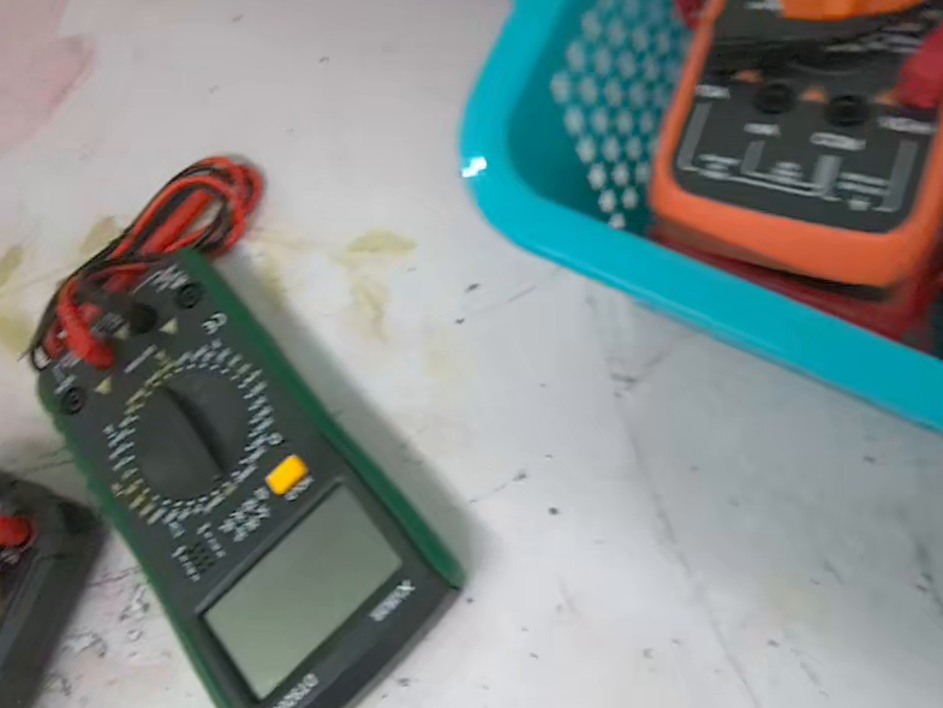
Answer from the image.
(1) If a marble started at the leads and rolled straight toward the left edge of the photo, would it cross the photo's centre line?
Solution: No.
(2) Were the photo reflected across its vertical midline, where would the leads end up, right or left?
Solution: Right.
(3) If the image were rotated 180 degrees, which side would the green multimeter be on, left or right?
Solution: Right.
